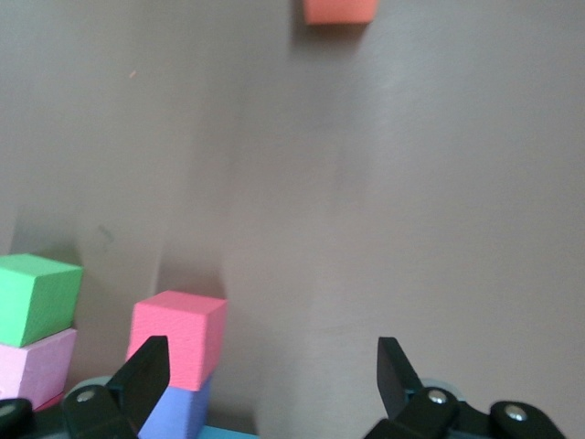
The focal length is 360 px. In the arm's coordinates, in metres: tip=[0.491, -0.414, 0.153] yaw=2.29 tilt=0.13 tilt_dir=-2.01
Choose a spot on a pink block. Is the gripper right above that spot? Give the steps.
Pink block: pixel (192, 319)
Where the gripper would land: (293, 295)
Error right in the image ≈ -0.073 m
Error up in the image ≈ -0.006 m
Image right, in the arm's axes = (cos(yaw), sin(yaw)) = (cos(2.29), sin(2.29)) = (-0.659, 0.752)
Image up, in the arm's axes = (-sin(yaw), cos(yaw)) = (-0.752, -0.659)
Move = error right × image right + error up × image up = -0.073 × (-0.659, 0.752) + (-0.006) × (-0.752, -0.659) = (0.053, -0.051) m
New position = tip + move = (0.491, -0.414) + (0.053, -0.051) = (0.544, -0.465) m
Length of the move = √(0.053² + (-0.051)²) = 0.074 m
Lined up (within 0.02 m)? 0.074 ≥ 0.02, so no
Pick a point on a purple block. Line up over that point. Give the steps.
Purple block: pixel (179, 413)
Where the gripper would land: (293, 295)
Error right in the image ≈ -0.085 m
Error up in the image ≈ -0.079 m
Image right, in the arm's axes = (cos(yaw), sin(yaw)) = (cos(2.29), sin(2.29)) = (-0.659, 0.752)
Image up, in the arm's axes = (-sin(yaw), cos(yaw)) = (-0.752, -0.659)
Move = error right × image right + error up × image up = -0.085 × (-0.659, 0.752) + (-0.079) × (-0.752, -0.659) = (0.115, -0.012) m
New position = tip + move = (0.491, -0.414) + (0.115, -0.012) = (0.606, -0.426) m
Length of the move = √(0.115² + (-0.012)²) = 0.116 m
Already lined up (within 0.02 m)? 0.116 ≥ 0.02, so no
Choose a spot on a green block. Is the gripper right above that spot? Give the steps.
Green block: pixel (39, 287)
Where the gripper would land: (293, 295)
Error right in the image ≈ -0.207 m
Error up in the image ≈ 0.016 m
Image right, in the arm's axes = (cos(yaw), sin(yaw)) = (cos(2.29), sin(2.29)) = (-0.659, 0.752)
Image up, in the arm's axes = (-sin(yaw), cos(yaw)) = (-0.752, -0.659)
Move = error right × image right + error up × image up = -0.207 × (-0.659, 0.752) + 0.016 × (-0.752, -0.659) = (0.124, -0.166) m
New position = tip + move = (0.491, -0.414) + (0.124, -0.166) = (0.615, -0.580) m
Length of the move = √(0.124² + (-0.166)²) = 0.207 m
Lined up (within 0.02 m)? 0.207 ≥ 0.02, so no
